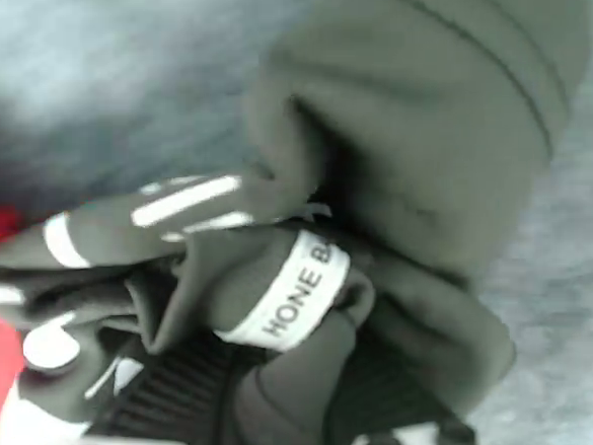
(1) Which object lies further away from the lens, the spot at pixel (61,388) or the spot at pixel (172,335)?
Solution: The spot at pixel (61,388) is deeper.
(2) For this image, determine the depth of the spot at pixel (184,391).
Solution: 8.9 centimetres.
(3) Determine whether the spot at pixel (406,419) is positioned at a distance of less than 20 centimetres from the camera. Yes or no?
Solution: yes
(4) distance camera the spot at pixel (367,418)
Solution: Roughly 8.4 centimetres from the viewpoint.
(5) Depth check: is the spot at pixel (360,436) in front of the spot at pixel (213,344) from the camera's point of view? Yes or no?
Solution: yes
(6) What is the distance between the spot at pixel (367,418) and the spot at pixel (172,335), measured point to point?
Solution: Estimated: 4.3 centimetres.
